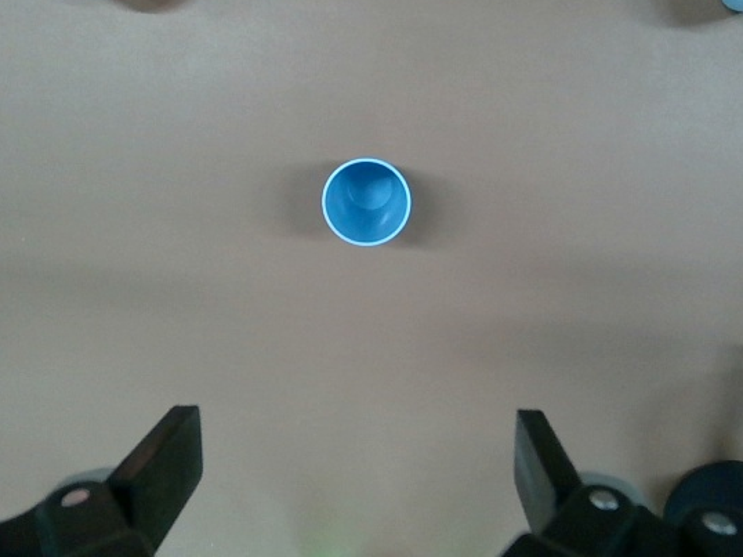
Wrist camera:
What is the forward (approach-axis) distance from the jaw tips to the sky-blue cup at pixel x=365, y=196?
A. 42.5 cm
B. 24.6 cm
A.

Is the robot's tool lined up with the sky-blue cup at pixel x=365, y=196, allowing 3.8 cm of error?
A. No
B. Yes
A.

